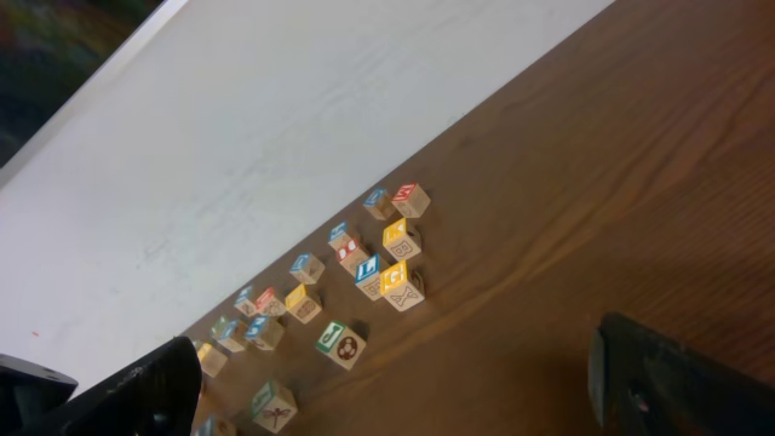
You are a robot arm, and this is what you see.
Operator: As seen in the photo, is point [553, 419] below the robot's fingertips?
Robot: Yes.
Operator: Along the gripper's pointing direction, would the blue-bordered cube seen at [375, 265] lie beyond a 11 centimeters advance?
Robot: Yes
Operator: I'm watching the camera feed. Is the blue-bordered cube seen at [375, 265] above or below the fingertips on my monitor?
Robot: The blue-bordered cube seen at [375, 265] appears above the fingertips in the image.
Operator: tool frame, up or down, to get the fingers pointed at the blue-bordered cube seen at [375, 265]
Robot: Move down.
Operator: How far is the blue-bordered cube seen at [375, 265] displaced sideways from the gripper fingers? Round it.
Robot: Should be 1 centimeter to the left.
